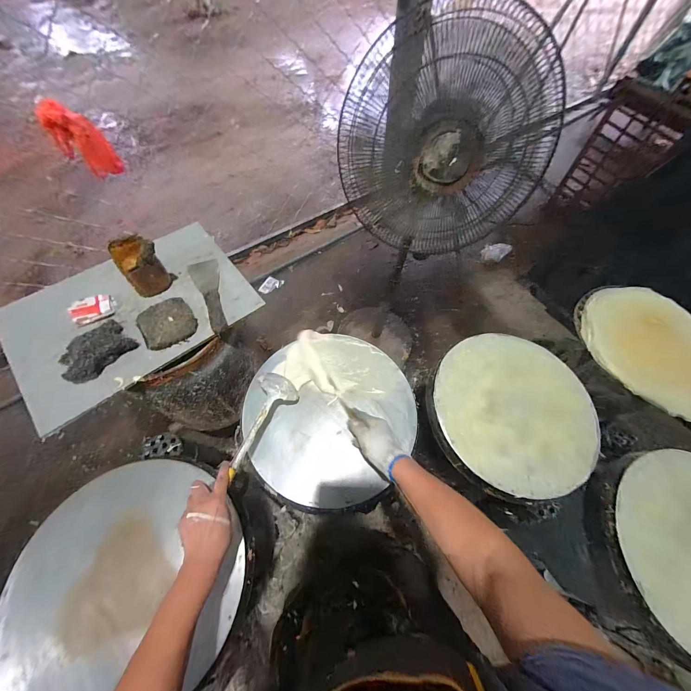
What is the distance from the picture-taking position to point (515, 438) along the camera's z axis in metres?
0.673

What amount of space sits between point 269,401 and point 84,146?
144.3cm

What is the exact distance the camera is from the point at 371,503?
613 mm

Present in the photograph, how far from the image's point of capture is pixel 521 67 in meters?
0.657

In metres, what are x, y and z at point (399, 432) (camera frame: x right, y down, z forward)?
(0.122, 0.196, 0.665)

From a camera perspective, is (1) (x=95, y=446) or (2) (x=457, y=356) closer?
(2) (x=457, y=356)

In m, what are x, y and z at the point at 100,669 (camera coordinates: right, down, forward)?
(-0.387, 0.513, 0.466)

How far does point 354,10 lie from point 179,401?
7.121 ft

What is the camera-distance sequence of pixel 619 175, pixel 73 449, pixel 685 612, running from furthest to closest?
pixel 619 175 → pixel 73 449 → pixel 685 612

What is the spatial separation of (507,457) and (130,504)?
0.788 metres

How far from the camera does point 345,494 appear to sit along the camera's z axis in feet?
1.988

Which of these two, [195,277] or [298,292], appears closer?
[195,277]

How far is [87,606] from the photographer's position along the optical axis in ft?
1.662

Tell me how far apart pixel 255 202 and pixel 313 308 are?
3.335ft

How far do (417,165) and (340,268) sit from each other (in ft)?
4.181

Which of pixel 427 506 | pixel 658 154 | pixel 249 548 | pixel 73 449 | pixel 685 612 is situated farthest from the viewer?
pixel 658 154

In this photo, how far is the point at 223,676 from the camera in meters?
0.964

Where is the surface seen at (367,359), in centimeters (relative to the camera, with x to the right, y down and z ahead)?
(5.4, 3.6, 74.0)

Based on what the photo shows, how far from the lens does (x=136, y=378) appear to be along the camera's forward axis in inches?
23.49

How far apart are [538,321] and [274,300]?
1.675m

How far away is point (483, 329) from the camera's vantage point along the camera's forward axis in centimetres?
202.3

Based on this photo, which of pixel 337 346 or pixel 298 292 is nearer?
pixel 337 346

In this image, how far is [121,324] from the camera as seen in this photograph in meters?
0.640
